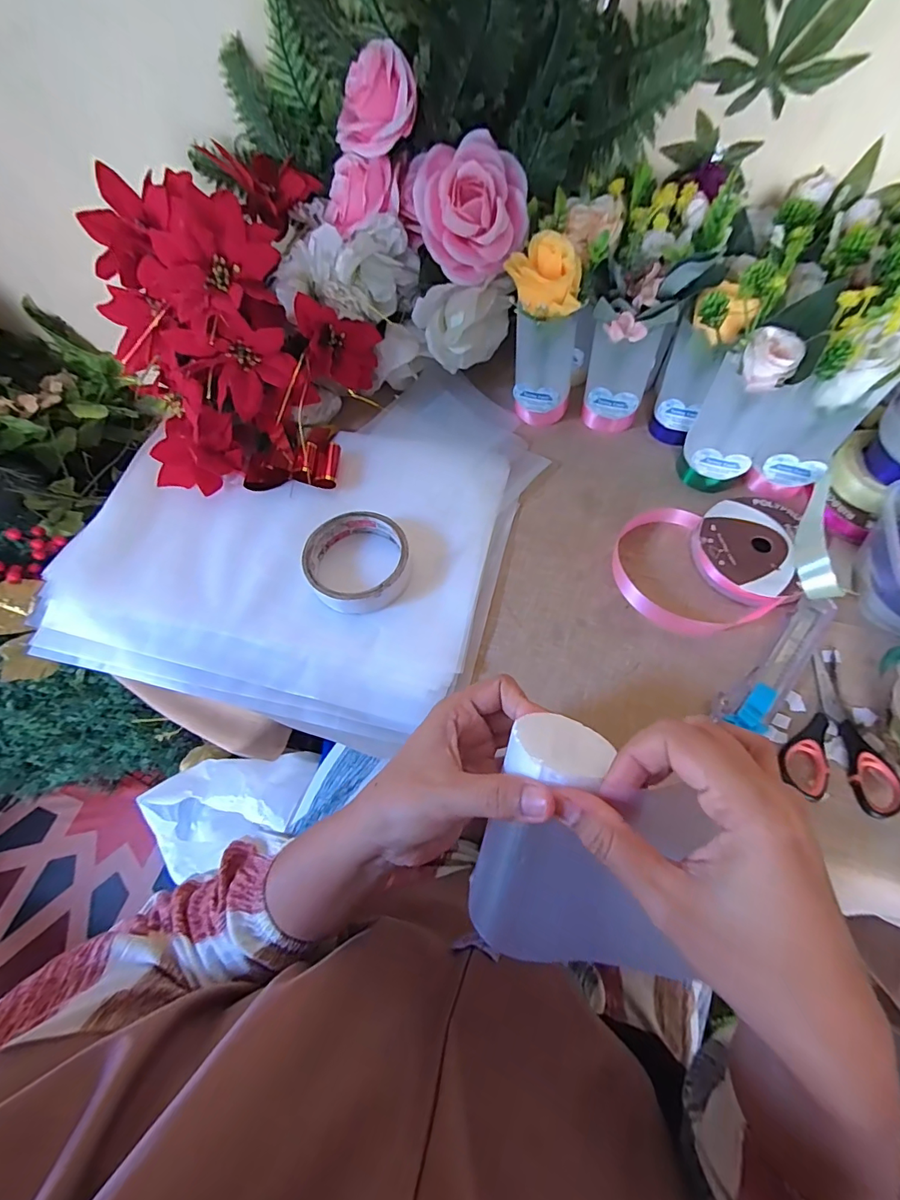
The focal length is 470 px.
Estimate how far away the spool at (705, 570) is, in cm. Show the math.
Edge pixels: (633, 517), (759, 619)
Real span ≈ 13.3 cm
Span in the image = sqrt((759 - 633)^2 + (619 - 517)^2) = 162 px
Distance from the camera = focal length * real span / span in the image = 470 * 13.3 / 162 = 38.6 cm
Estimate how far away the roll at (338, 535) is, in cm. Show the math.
Edge pixels: (300, 563), (409, 563)
Real span ≈ 9.1 cm
Span in the image = 409 - 300 = 109 px
Distance from the camera = focal length * real span / span in the image = 470 * 9.1 / 109 = 39.2 cm
